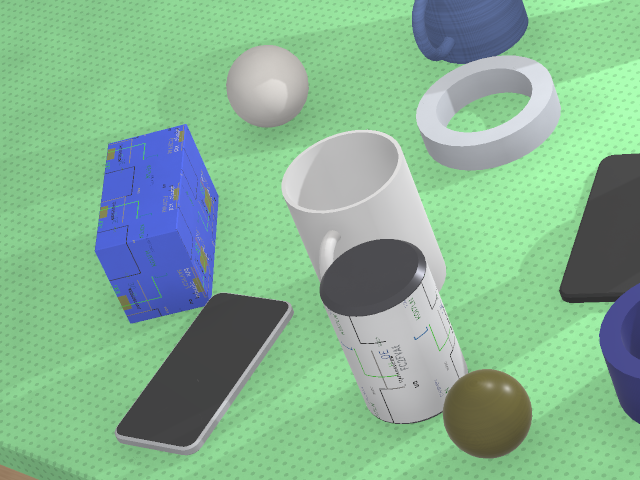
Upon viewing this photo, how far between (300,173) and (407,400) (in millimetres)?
201

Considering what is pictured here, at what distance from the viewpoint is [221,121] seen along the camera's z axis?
6.834 ft

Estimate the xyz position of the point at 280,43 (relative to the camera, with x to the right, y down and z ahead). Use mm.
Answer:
(-33, -164, 2142)

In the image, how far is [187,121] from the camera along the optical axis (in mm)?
2099

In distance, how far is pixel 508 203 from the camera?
1.886m

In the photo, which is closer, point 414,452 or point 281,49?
point 414,452

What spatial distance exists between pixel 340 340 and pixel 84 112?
0.523 meters

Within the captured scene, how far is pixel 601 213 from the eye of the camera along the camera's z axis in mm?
1830

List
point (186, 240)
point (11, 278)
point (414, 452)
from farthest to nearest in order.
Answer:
point (11, 278)
point (186, 240)
point (414, 452)

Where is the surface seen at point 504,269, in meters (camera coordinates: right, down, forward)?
(0.132, 0.021, 1.831)

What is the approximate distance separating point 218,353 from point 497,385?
0.876ft

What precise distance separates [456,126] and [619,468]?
0.415 metres

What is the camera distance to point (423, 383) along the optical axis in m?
1.713

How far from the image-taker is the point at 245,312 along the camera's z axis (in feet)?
6.146

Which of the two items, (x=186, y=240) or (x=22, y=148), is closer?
(x=186, y=240)

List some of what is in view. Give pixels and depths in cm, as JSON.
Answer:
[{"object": "mug", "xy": [467, 28], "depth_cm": 201.2}]

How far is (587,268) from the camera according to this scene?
1.790 meters

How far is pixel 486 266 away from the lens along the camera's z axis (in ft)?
6.035
